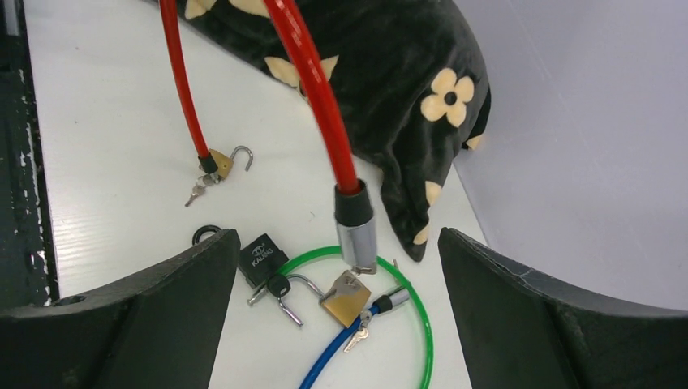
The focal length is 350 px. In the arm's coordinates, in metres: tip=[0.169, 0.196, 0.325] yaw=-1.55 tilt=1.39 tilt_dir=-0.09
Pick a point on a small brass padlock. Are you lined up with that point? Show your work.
Small brass padlock: pixel (345, 299)
Spot straight below the gripper: (192, 321)
Offset right in the picture ≈ 0.192 m
Offset up in the picture ≈ 0.040 m
Picture right, in the arm's axes = (cos(yaw), sin(yaw)) = (cos(-1.55), sin(-1.55)) = (0.021, -1.000)
Picture up, in the arm's axes = (-sin(yaw), cos(yaw)) = (1.000, 0.021)
Move = offset right · picture right + offset up · picture up = 0.192 · (0.021, -1.000) + 0.040 · (1.000, 0.021) = (0.044, -0.191) m
New position = tip + move = (0.169, 0.196) + (0.044, -0.191) = (0.213, 0.005) m
Length of the move = √(0.044² + (-0.191)²) = 0.196 m
Lined up (within 0.02 m)? 0.196 ≥ 0.02, so no
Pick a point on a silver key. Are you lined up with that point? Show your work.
Silver key: pixel (199, 190)
Spot straight below the gripper: (192, 321)
Offset right in the picture ≈ -0.022 m
Offset up in the picture ≈ 0.159 m
Picture right, in the arm's axes = (cos(yaw), sin(yaw)) = (cos(-1.55), sin(-1.55)) = (0.021, -1.000)
Picture up, in the arm's axes = (-sin(yaw), cos(yaw)) = (1.000, 0.021)
Move = offset right · picture right + offset up · picture up = -0.022 · (0.021, -1.000) + 0.159 · (1.000, 0.021) = (0.159, 0.025) m
New position = tip + move = (0.169, 0.196) + (0.159, 0.025) = (0.328, 0.221) m
Length of the move = √(0.159² + 0.025²) = 0.161 m
Lined up (within 0.02 m)? 0.161 ≥ 0.02, so no
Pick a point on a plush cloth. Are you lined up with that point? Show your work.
Plush cloth: pixel (397, 44)
Spot straight below the gripper: (192, 321)
Offset right in the picture ≈ 0.184 m
Offset up in the picture ≈ 0.377 m
Picture right, in the arm's axes = (cos(yaw), sin(yaw)) = (cos(-1.55), sin(-1.55)) = (0.021, -1.000)
Picture up, in the arm's axes = (-sin(yaw), cos(yaw)) = (1.000, 0.021)
Move = offset right · picture right + offset up · picture up = 0.184 · (0.021, -1.000) + 0.377 · (1.000, 0.021) = (0.381, -0.176) m
New position = tip + move = (0.169, 0.196) + (0.381, -0.176) = (0.550, 0.020) m
Length of the move = √(0.381² + (-0.176)²) = 0.420 m
Lined up (within 0.02 m)? 0.420 ≥ 0.02, so no
